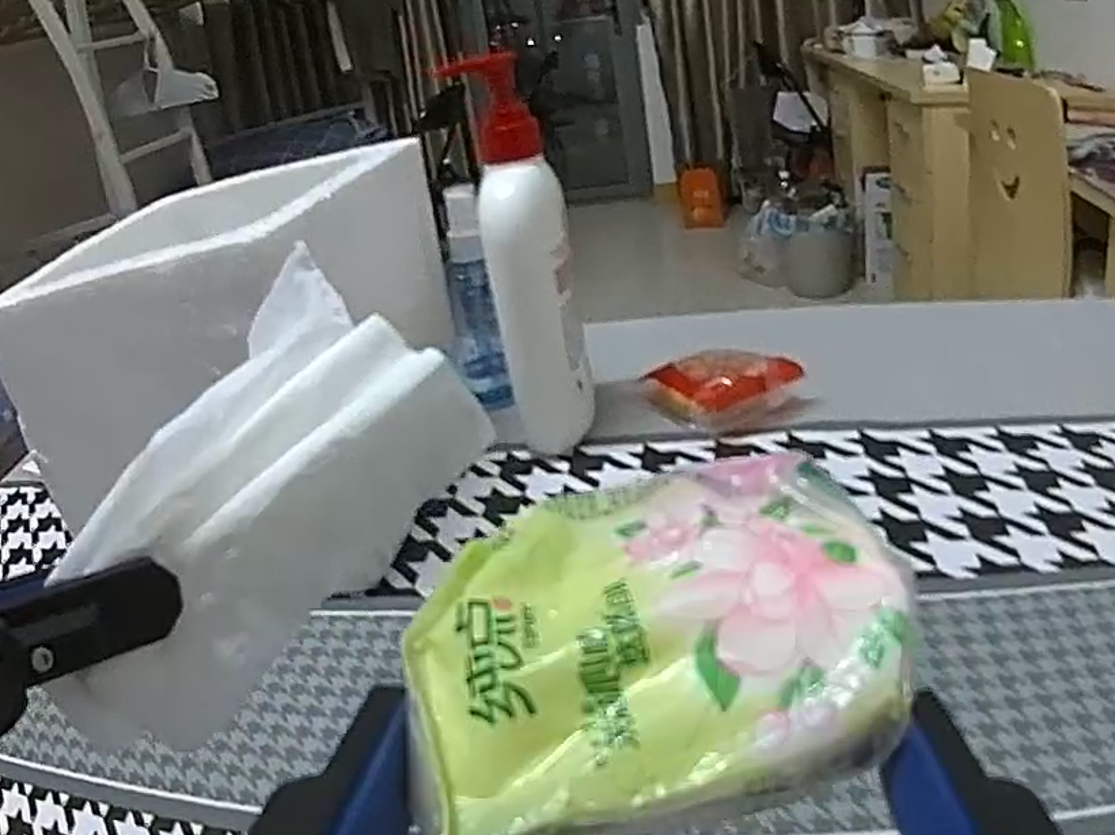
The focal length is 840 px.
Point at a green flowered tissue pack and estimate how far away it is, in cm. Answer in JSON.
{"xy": [662, 648], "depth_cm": 10.9}
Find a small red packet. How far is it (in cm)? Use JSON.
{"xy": [715, 390], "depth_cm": 41.4}
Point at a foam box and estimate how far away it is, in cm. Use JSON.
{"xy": [133, 322], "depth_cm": 26.9}
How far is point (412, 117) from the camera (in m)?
3.50
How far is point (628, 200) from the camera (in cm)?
389.3
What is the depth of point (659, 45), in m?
3.34
